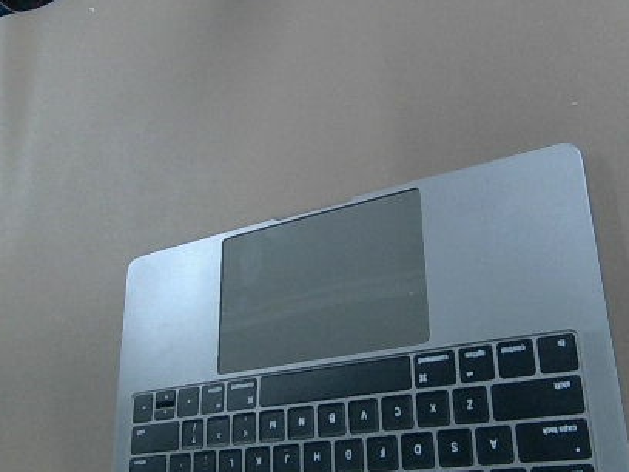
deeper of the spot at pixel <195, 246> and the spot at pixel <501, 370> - the spot at pixel <195, 246>
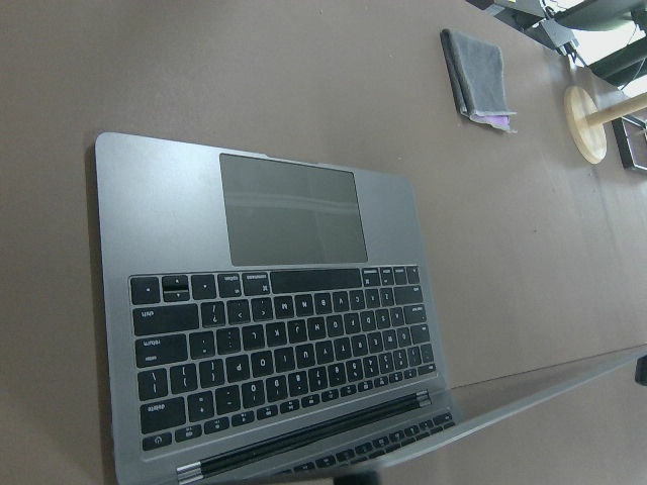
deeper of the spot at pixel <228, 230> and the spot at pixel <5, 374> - the spot at pixel <228, 230>
